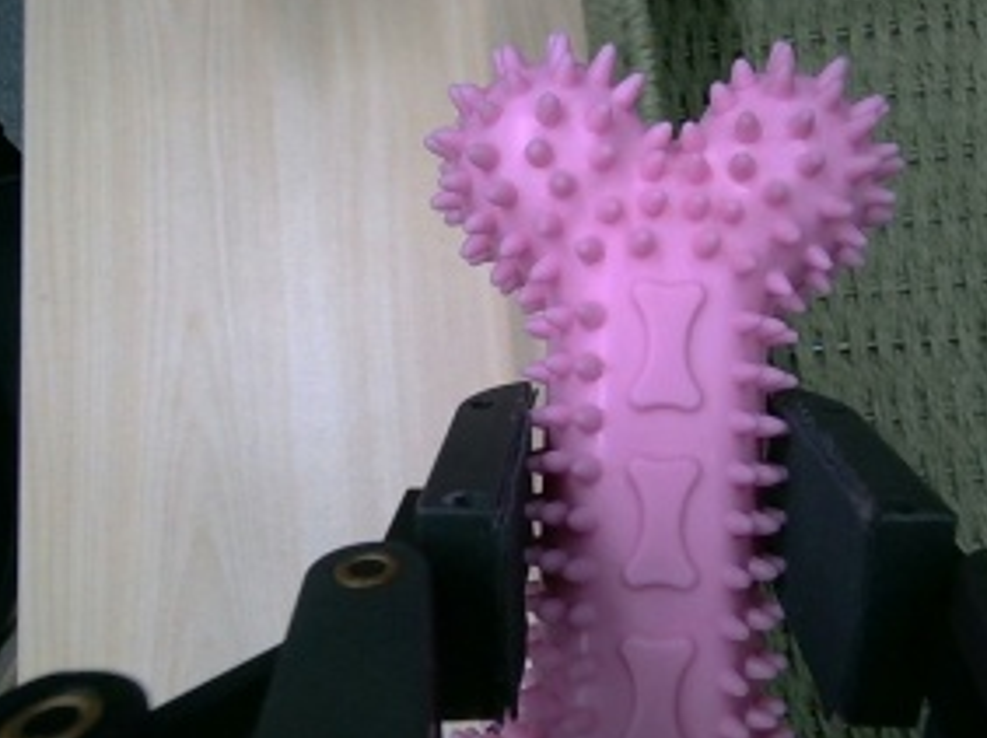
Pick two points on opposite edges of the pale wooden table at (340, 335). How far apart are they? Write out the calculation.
Actual size ~ 20.0 cm
Opposite edges: (21, 332), (521, 337)
Size in pixels = sqrt((521 - 21)**2 + (337 - 332)**2) = 500 px
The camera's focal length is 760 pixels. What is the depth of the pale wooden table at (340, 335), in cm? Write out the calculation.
Distance from the camera = focal length * actual size / size in pixels = 760 * 20.0 / 500 = 30.4 cm
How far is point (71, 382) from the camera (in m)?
0.295
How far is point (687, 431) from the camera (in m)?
0.076
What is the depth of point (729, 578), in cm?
7.4
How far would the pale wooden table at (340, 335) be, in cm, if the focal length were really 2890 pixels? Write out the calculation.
Distance from the camera = focal length * actual size / size in pixels = 2890 * 20.0 / 500 = 115.6 cm
